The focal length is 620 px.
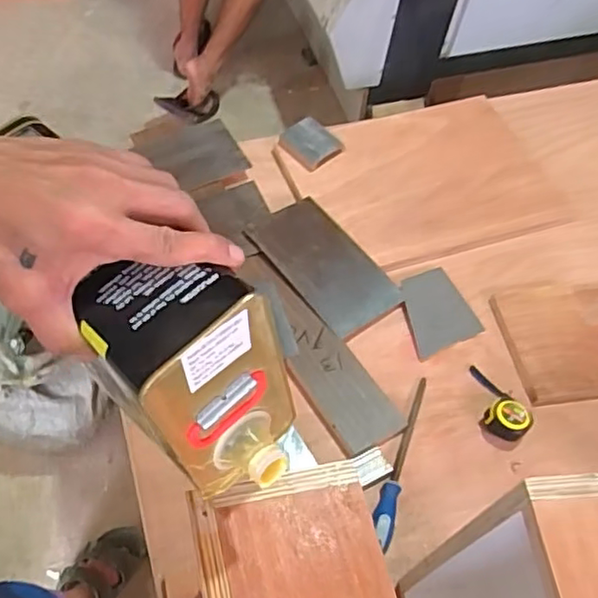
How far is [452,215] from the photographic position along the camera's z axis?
1196mm

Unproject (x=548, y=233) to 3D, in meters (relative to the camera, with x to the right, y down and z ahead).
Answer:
(0.441, -0.111, 1.196)

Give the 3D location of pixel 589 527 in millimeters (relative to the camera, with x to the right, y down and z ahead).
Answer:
(221, 177, 488)

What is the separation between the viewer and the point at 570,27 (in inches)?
72.75

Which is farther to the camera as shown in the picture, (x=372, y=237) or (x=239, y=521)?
(x=372, y=237)

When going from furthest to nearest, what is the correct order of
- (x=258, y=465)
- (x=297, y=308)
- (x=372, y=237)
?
(x=372, y=237)
(x=297, y=308)
(x=258, y=465)

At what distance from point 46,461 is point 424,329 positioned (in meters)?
0.865

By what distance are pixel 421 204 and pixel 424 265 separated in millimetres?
131

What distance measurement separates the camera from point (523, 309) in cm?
107.4

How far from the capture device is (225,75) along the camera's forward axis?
2.045 m

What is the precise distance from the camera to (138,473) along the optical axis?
2.949ft

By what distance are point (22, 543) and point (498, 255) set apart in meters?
1.099

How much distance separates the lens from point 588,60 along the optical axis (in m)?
1.888

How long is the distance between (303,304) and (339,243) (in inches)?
5.75

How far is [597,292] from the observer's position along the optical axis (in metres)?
1.131

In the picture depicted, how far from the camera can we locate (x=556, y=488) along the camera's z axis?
0.503 m

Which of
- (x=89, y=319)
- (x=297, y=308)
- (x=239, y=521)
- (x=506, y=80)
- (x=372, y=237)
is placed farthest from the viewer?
(x=506, y=80)

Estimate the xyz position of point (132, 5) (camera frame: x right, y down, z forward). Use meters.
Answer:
(-0.564, -0.969, 2.160)

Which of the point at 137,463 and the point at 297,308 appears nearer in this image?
the point at 137,463

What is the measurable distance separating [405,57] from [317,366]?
3.846 ft

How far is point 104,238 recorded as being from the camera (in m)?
0.311

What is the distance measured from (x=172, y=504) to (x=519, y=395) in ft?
1.881
